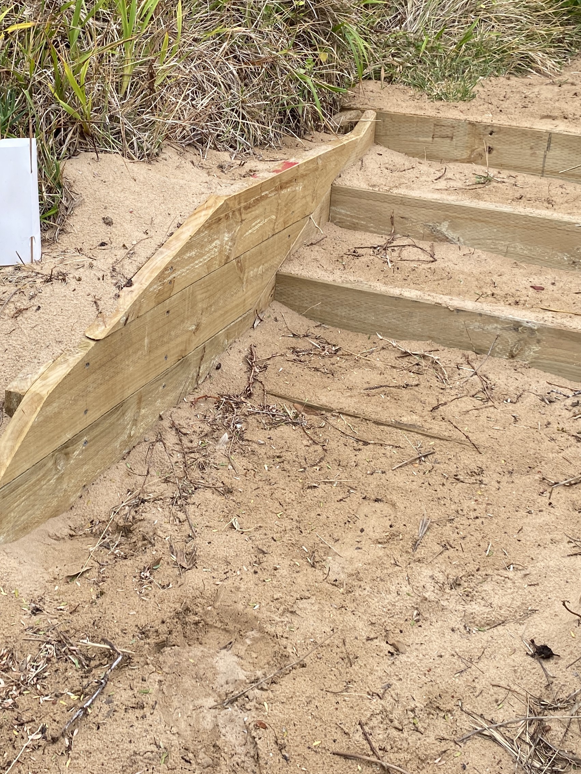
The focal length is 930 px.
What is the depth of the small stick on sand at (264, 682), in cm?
229.3
